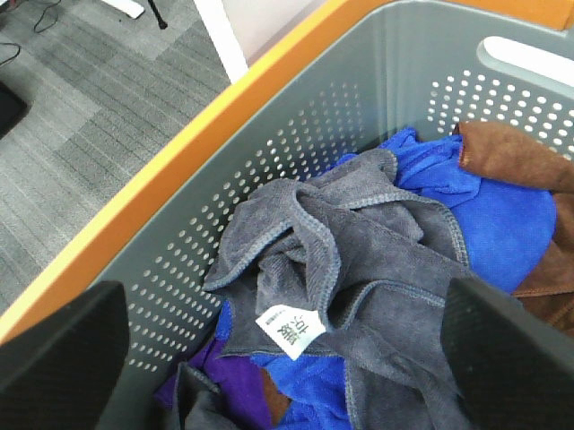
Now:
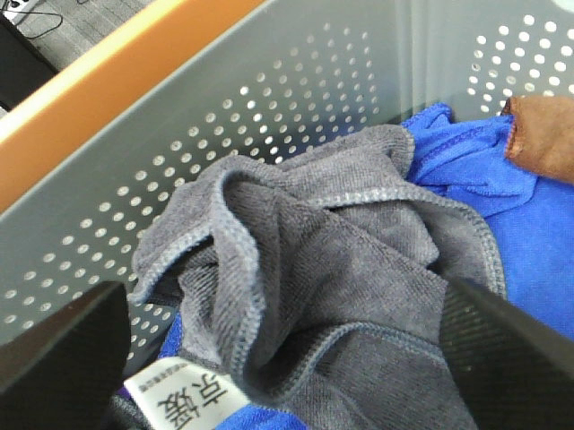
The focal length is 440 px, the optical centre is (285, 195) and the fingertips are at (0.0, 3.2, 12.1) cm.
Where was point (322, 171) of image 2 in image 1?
[345, 185]
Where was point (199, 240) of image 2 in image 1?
[276, 236]
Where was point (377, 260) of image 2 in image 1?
[387, 240]
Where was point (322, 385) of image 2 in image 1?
[357, 325]
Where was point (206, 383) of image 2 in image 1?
[297, 321]
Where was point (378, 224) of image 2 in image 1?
[383, 217]
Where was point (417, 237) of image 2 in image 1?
[409, 224]
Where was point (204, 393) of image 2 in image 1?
[297, 327]
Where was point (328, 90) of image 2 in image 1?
[331, 125]
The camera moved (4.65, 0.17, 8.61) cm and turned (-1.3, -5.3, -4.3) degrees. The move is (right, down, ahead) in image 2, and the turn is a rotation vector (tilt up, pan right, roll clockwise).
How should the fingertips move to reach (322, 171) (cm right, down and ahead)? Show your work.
In image 1: (345, 185)
Lens distortion: small
Without the rotation = (345, 185) rotated by (1.3, 5.3, 4.3) degrees = (388, 181)
Disparity in x = 388 − 322 = 66 px
Pixels from centre = 388 − 285 = 103 px
Depth = (focal length × move right − pixels from centre × move ahead) / disparity = (440 × 4.65 − 103 × 8.61) / 66 = (2046 − 886.83) / 66 = 1159.17 / 66 = 17.6 cm
Right of the camera = (x − centre x) × depth / focal length = (322 − 285) × 17.6 / 440 = 1.5 cm
Down from the camera = (y − centre y) × depth / focal length = (171 − 195) × 17.6 / 440 = -1.0 cm
Offset = (right, down, depth) − fingertips = (1.5, -1.0, 17.6) − (0.0, 3.2, 12.1) = (1.5, -4.2, 5.5) cm
Would closing now pinch that exact spot? no
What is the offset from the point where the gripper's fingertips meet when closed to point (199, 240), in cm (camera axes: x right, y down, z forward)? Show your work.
In image 1: (276, 236)
Lens distortion: small
Without the rotation = (276, 236) rotated by (1.3, 5.3, 4.3) degrees = (314, 227)
Disparity in x = 314 − 199 = 115 px
Pixels from centre = 314 − 285 = 29 px
Depth = (focal length × move right − pixels from centre × move ahead) / disparity = (440 × 4.65 − 29 × 8.61) / 115 = (2046 − 249.69) / 115 = 1796.31 / 115 = 15.6 cm
Right of the camera = (x − centre x) × depth / focal length = (199 − 285) × 15.6 / 440 = -3.0 cm
Down from the camera = (y − centre y) × depth / focal length = (240 − 195) × 15.6 / 440 = 1.6 cm
Offset = (right, down, depth) − fingertips = (-3.0, 1.6, 15.6) − (0.0, 3.2, 12.1) = (-3.0, -1.6, 3.5) cm
Would closing now pinch that exact spot? no
